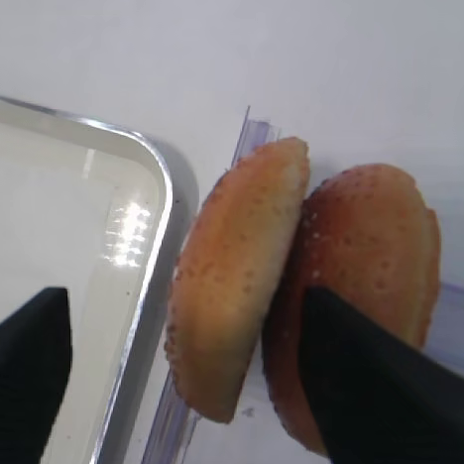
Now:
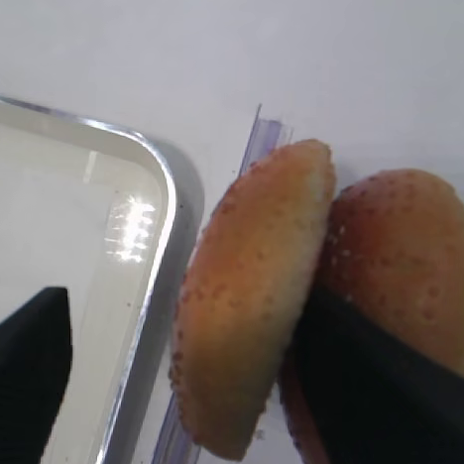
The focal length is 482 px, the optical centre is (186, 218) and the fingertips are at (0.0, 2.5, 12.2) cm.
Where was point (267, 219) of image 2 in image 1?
[249, 206]
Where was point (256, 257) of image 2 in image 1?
[239, 238]
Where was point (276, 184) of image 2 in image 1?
[257, 176]
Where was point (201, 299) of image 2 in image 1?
[192, 276]
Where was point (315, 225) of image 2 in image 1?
[291, 211]
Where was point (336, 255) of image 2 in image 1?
[308, 237]
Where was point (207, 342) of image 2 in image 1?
[197, 313]
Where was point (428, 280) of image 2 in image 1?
[382, 255]
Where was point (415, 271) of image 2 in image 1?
[372, 248]
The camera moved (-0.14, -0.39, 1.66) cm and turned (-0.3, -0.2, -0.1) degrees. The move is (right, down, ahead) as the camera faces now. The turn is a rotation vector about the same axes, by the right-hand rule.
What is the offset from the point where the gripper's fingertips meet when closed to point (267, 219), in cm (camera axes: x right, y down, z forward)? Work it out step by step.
Match in image 1: (249, 206)
Lens distortion: small
Without the rotation = (249, 206) rotated by (0.3, 0.2, 0.1) degrees = (251, 204)
Parallax in x = 251 − 267 = -16 px
Pixels from centre = 251 − 186 = 65 px
Depth = (focal length × move right − pixels from centre × move ahead) ÷ parallax = (482 × (-0.14) − 65 × 1.66) ÷ (-16) = (-67.48 − 107.9) ÷ (-16) = -175.38 ÷ (-16) = 11.0 cm
Right of the camera = (x − centre x) × depth ÷ focal length = (267 − 186) × 11.0 ÷ 482 = 1.8 cm
Down from the camera = (y − centre y) × depth ÷ focal length = (219 − 218) × 11.0 ÷ 482 = 0.0 cm
Offset = (right, down, depth) − fingertips = (1.8, 0.0, 11.0) − (0.0, 2.5, 12.2) = (1.8, -2.5, -1.2) cm
If I closed now, would that point be between the fingertips? no
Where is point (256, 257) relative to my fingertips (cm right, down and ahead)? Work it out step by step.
Match in image 1: (239, 238)
Lens distortion: small
Without the rotation = (239, 238) rotated by (0.3, 0.2, 0.1) degrees = (241, 236)
Parallax in y = 236 − 257 = -21 px
Pixels from centre = 236 − 218 = 18 px
Depth = (focal length × move down − pixels from centre × move ahead) ÷ parallax = (482 × (-0.39) − 18 × 1.66) ÷ (-21) = (-187.98 − 29.88) ÷ (-21) = -217.86 ÷ (-21) = 10.4 cm
Right of the camera = (x − centre x) × depth ÷ focal length = (256 − 186) × 10.4 ÷ 482 = 1.5 cm
Down from the camera = (y − centre y) × depth ÷ focal length = (257 − 218) × 10.4 ÷ 482 = 0.8 cm
Offset = (right, down, depth) − fingertips = (1.5, 0.8, 10.4) − (0.0, 2.5, 12.2) = (1.5, -1.7, -1.8) cm
If I closed now, would that point be between the fingertips? no
